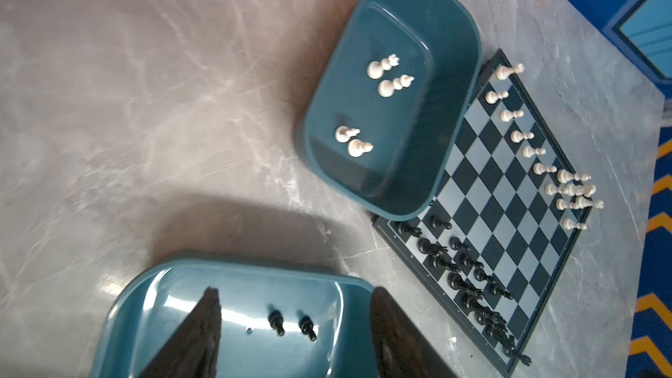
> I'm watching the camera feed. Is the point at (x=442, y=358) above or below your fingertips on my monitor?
below
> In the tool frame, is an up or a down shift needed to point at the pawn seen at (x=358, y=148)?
down
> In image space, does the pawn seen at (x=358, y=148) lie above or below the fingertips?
above
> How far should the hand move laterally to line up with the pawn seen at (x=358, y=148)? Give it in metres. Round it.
0.08 metres right
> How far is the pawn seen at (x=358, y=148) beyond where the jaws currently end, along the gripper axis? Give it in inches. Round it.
9 inches
